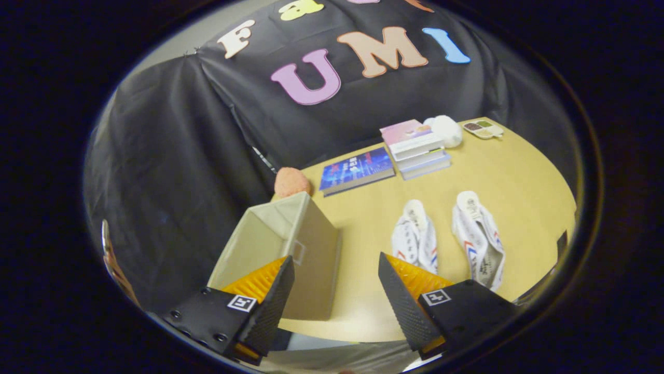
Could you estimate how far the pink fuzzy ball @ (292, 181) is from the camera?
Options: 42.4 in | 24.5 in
24.5 in

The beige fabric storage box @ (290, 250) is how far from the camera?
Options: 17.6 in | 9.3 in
9.3 in

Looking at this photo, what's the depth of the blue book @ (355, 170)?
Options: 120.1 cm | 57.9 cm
57.9 cm

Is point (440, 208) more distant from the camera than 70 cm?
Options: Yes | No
No

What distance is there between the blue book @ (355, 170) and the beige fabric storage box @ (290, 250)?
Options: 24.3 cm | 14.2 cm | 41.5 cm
41.5 cm

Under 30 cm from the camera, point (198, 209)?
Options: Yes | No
No

